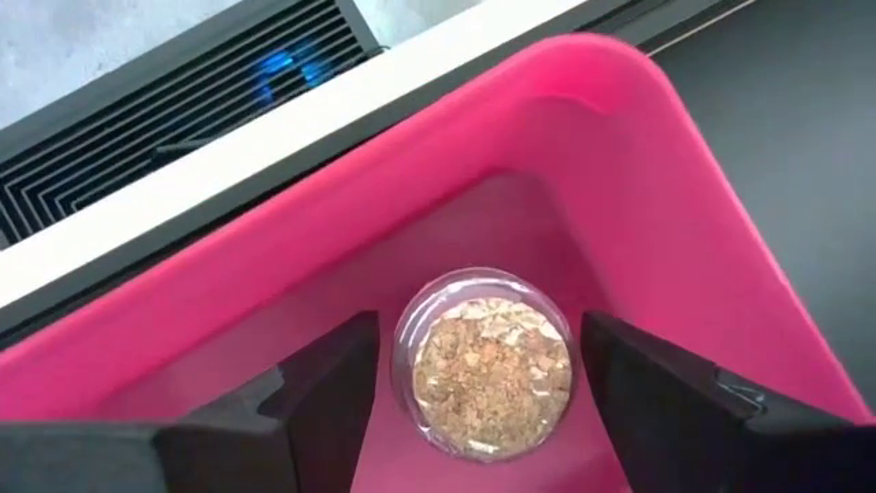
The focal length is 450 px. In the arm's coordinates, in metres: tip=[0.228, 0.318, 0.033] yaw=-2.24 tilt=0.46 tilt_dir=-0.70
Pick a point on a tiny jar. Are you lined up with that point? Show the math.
Tiny jar: pixel (485, 358)
Spot straight below the gripper: (482, 327)
Gap right in the image ≈ -0.001 m
Gap up in the image ≈ -0.006 m
Image right, in the arm's axes = (cos(yaw), sin(yaw)) = (cos(-2.24), sin(-2.24)) = (-0.620, -0.784)
Image up, in the arm's axes = (-sin(yaw), cos(yaw)) = (0.784, -0.620)
Move = gap right × image right + gap up × image up = -0.001 × (-0.620, -0.784) + (-0.006) × (0.784, -0.620) = (-0.004, 0.005) m
New position = tip + move = (0.228, 0.318) + (-0.004, 0.005) = (0.224, 0.323) m
Length of the move = √((-0.004)² + 0.005²) = 0.006 m
Lined up (within 0.02 m)? 0.006 < 0.02, so yes
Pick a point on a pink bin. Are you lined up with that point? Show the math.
Pink bin: pixel (549, 180)
Spot straight below the gripper: (482, 327)
Gap right in the image ≈ 0.024 m
Gap up in the image ≈ 0.043 m
Image right, in the arm's axes = (cos(yaw), sin(yaw)) = (cos(-2.24), sin(-2.24)) = (-0.620, -0.784)
Image up, in the arm's axes = (-sin(yaw), cos(yaw)) = (0.784, -0.620)
Move = gap right × image right + gap up × image up = 0.024 × (-0.620, -0.784) + 0.043 × (0.784, -0.620) = (0.019, -0.045) m
New position = tip + move = (0.228, 0.318) + (0.019, -0.045) = (0.247, 0.273) m
Length of the move = √(0.019² + (-0.045)²) = 0.049 m
Lined up (within 0.02 m)? 0.049 ≥ 0.02, so no
